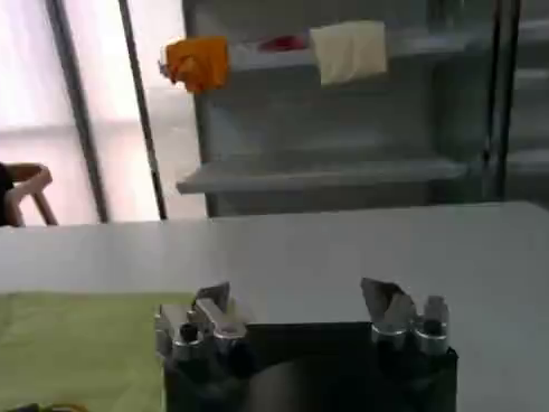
Query: how much further is the surface at 17,215 than the surface at 460,137 from the cam
a) 0.69 meters b) 0.32 meters
Result: b) 0.32 meters
Query: How far off is the surface at 295,137 from the surface at 111,184?
a) 2.04 meters b) 3.95 meters c) 1.06 meters
Result: c) 1.06 meters
Query: I want to know how far the surface at 387,106 is from the camera.
a) 1.42 meters b) 0.83 meters c) 0.48 meters d) 2.43 meters
Result: a) 1.42 meters
Query: distance from the surface at 407,123 to the surface at 460,137?
a) 0.15 meters b) 0.61 meters c) 0.30 meters
Result: c) 0.30 meters
Query: Which one's nearer, the surface at 111,184 or the surface at 295,137?
a) the surface at 295,137 b) the surface at 111,184
Result: a) the surface at 295,137
Query: What's the distance from my viewpoint to the surface at 294,104?
a) 1.47 meters b) 3.14 meters c) 14.38 meters d) 6.72 meters
Result: a) 1.47 meters
